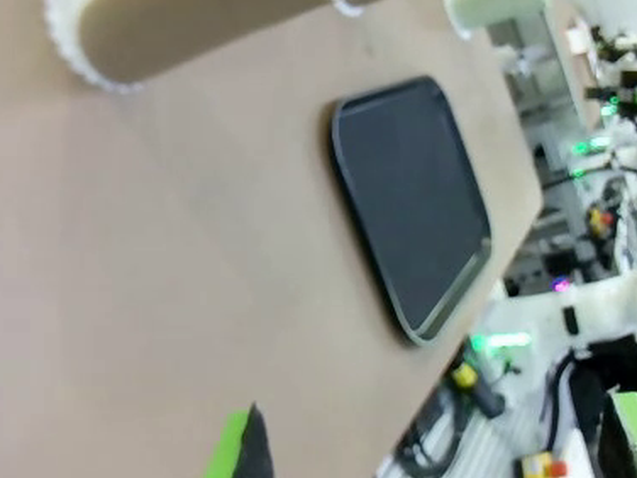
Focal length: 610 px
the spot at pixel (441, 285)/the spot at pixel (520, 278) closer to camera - The spot at pixel (441, 285)
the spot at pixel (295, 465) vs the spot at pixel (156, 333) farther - The spot at pixel (295, 465)
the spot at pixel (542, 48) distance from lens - 93 inches
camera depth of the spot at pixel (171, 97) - 16 inches
